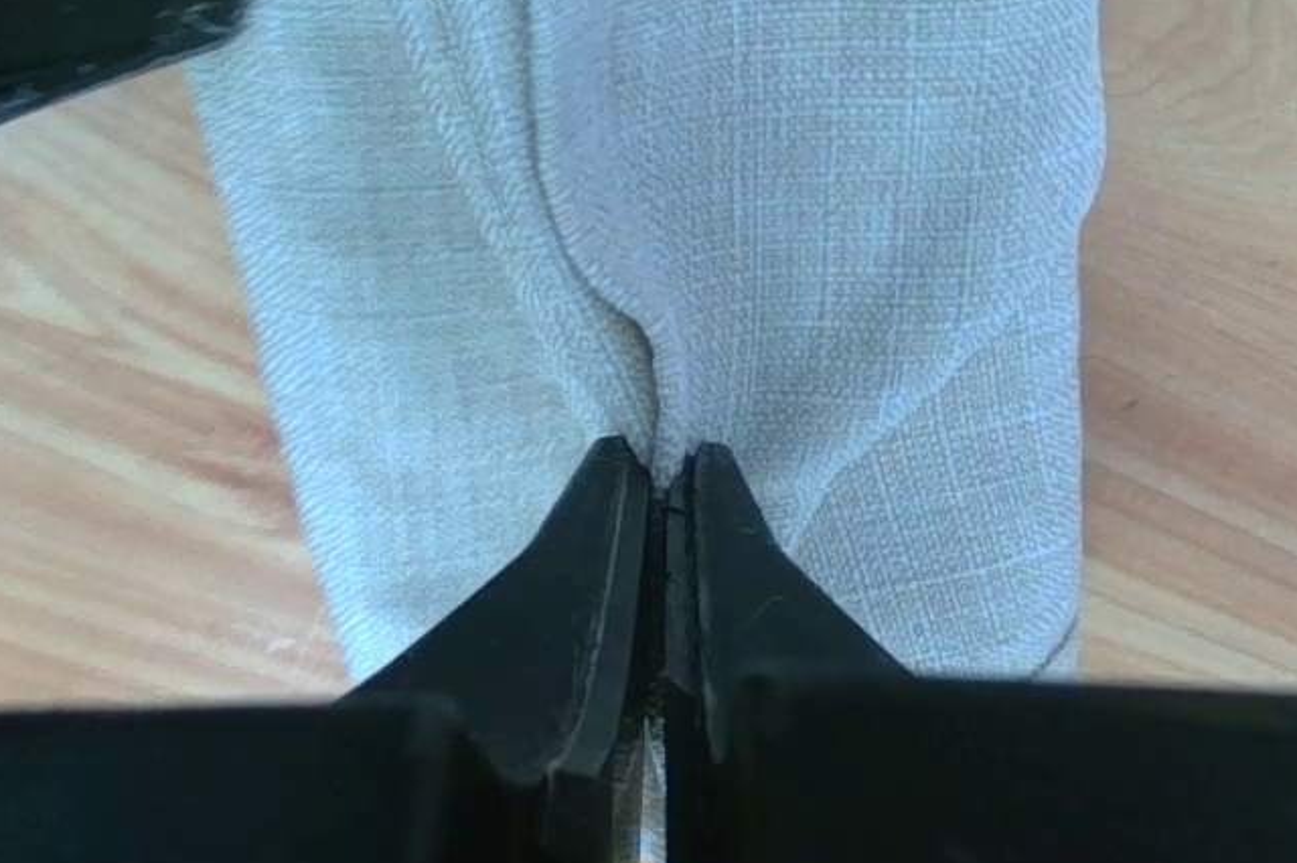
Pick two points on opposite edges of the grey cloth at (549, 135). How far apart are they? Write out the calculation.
Actual size ≈ 10.1 cm
Opposite edges: (207, 135), (1101, 135)
Size in pixels = 1101 - 207 = 894 px
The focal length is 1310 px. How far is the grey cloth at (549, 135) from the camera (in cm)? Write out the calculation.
Distance from the camera = focal length * actual size / size in pixels = 1310 * 10.1 / 894 = 14.8 cm
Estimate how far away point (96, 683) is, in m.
0.190
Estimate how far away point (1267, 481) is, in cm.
18.6
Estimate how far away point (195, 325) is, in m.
0.163
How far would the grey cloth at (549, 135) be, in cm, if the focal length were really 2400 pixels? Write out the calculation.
Distance from the camera = focal length * actual size / size in pixels = 2400 * 10.1 / 894 = 27.1 cm
